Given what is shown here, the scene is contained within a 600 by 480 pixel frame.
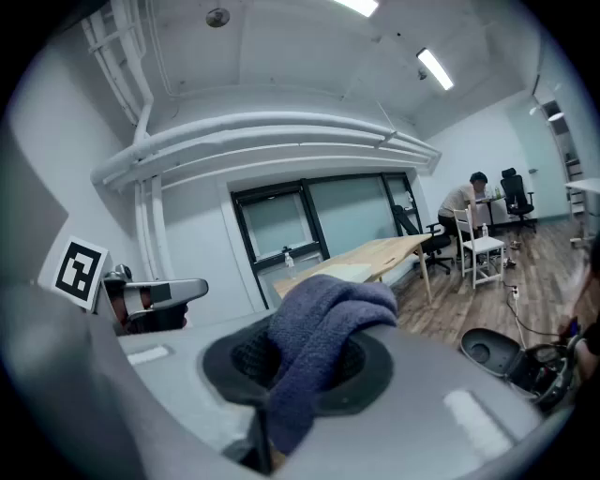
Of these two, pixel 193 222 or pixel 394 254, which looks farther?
pixel 193 222

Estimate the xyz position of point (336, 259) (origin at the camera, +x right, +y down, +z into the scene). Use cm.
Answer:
(36.2, 21.1, 141.8)

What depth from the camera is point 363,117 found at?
74.54 inches

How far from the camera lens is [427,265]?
183.0 centimetres

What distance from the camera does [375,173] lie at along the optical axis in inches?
94.13

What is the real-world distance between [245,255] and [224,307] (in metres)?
0.529

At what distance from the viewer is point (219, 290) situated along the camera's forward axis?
1.163m

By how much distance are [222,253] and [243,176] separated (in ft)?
2.597

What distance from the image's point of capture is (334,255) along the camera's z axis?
6.442ft

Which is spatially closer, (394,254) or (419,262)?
(394,254)

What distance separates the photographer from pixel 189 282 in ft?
0.490

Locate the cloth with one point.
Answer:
(323, 324)

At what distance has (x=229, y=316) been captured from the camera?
116.0 cm

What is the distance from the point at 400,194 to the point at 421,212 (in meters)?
0.653

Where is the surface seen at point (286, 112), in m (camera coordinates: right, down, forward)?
(-0.118, -1.052, 0.947)

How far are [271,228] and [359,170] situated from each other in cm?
164.3

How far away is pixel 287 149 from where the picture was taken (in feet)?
4.649

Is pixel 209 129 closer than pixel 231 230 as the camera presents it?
Yes
